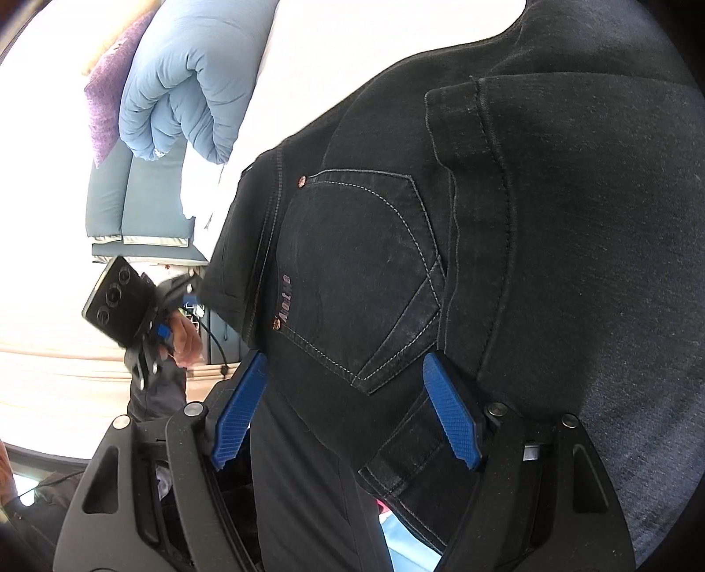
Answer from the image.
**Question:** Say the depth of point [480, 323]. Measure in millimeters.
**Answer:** 93mm

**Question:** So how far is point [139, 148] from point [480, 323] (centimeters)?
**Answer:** 109cm

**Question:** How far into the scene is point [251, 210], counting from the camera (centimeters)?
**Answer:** 23cm

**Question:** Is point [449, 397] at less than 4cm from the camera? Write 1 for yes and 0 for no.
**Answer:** 0

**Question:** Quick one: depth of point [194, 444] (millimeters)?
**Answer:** 56mm

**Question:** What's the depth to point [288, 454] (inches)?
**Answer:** 11in

